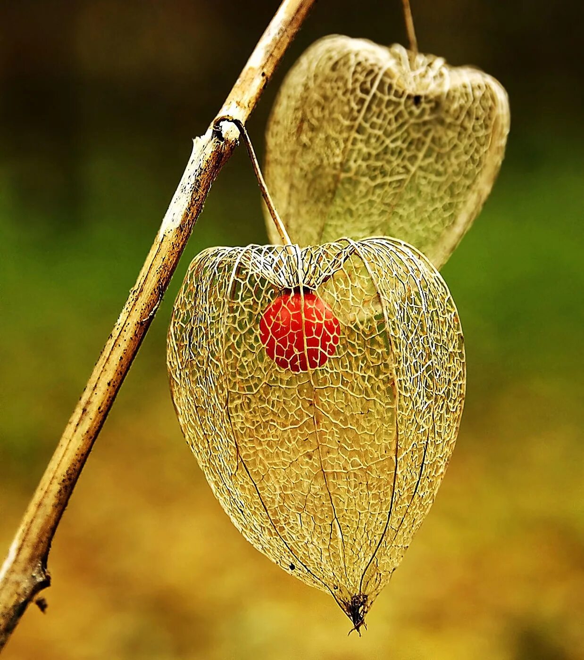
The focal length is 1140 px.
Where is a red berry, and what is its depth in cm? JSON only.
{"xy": [299, 331], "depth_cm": 15.6}
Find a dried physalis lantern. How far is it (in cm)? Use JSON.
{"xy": [321, 402], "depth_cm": 15.5}
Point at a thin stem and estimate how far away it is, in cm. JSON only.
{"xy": [258, 176], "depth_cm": 15.7}
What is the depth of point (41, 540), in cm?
15.3
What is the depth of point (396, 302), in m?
0.156
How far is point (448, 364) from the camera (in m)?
0.158
